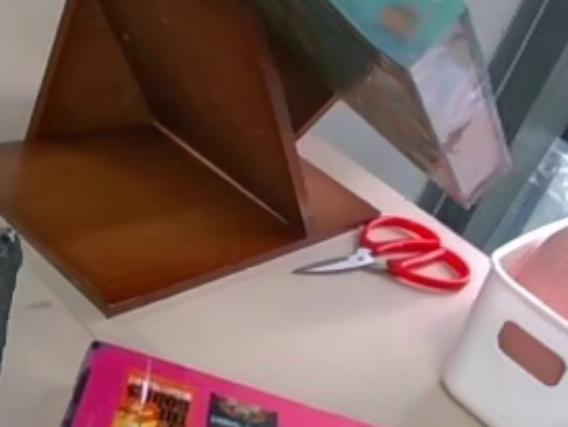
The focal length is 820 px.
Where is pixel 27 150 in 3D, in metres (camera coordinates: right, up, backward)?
(-0.160, 0.039, -0.501)

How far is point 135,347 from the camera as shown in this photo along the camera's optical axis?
15.87 inches

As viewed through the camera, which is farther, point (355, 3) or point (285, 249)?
point (285, 249)

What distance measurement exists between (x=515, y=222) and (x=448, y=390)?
0.458 meters

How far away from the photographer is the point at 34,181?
475 millimetres

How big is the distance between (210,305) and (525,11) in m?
0.515

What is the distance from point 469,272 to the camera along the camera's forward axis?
23.50 inches

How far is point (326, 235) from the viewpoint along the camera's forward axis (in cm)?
56.5

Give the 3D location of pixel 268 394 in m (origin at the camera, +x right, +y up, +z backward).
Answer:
(-0.007, -0.080, -0.365)

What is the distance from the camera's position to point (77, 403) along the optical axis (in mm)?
324

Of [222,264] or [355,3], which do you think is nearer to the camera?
[355,3]

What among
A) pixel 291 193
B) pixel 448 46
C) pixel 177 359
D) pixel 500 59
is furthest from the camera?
pixel 500 59

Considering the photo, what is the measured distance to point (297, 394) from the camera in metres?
0.419

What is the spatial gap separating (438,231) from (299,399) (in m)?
0.281

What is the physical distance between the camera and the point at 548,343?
42.4cm

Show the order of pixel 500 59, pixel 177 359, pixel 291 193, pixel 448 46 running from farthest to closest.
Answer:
1. pixel 500 59
2. pixel 291 193
3. pixel 177 359
4. pixel 448 46

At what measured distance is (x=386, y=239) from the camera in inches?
23.69

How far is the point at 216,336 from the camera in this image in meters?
0.435

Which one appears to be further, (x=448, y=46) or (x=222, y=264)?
(x=222, y=264)

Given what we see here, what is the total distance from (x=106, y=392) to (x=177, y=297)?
123mm

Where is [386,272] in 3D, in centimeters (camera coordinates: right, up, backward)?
(6.9, -4.0, -56.6)

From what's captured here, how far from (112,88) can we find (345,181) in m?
0.213

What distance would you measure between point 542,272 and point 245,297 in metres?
0.168
